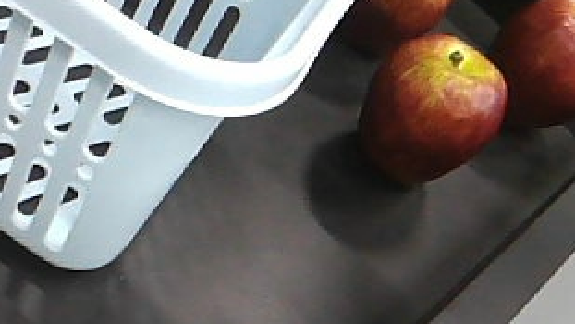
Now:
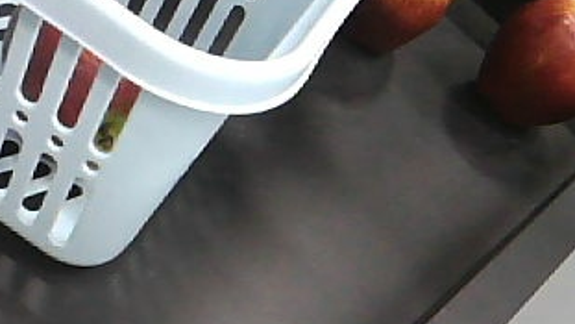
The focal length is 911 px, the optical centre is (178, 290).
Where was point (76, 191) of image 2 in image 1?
[71, 195]
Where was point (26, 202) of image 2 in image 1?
[21, 206]
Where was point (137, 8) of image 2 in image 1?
[131, 11]
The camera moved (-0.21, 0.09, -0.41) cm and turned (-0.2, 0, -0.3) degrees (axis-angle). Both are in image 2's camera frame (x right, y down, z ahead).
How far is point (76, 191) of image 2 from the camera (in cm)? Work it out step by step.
Same point in image 1: (71, 195)
Lens distortion: small
With the camera's turn undone = (71, 195) rotated by (0.2, 0, 0.3) degrees = (71, 191)
Parallax in x = 71 - 76 = -5 px, too small to triangulate
Depth ≈ 40.7 cm
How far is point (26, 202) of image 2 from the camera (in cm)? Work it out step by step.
Same point in image 1: (21, 206)
Lens distortion: small
With the camera's turn undone = (21, 206) rotated by (0.2, 0, 0.3) degrees = (21, 202)
Parallax in x = 21 - 26 = -5 px, too small to triangulate
Depth ≈ 40.0 cm
